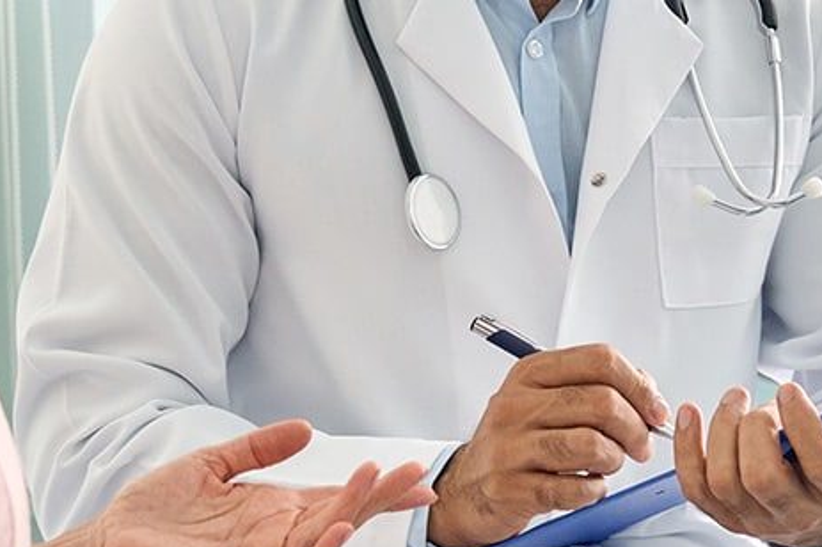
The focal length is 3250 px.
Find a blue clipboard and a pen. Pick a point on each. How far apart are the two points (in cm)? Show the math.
Blue clipboard: at (661, 494), depth ≈ 147.0 cm
Pen: at (528, 350), depth ≈ 150.4 cm
Gap across the image ≈ 8.6 cm
Depth gap = 150.4 − 147.0 = 3.4 cm
Straight-line distance = √(gap across the image² + depth gap²) = √(8.6² + 3.4²) = 9.2 cm
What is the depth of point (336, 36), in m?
1.662
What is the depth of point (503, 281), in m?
1.643
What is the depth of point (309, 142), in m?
1.640
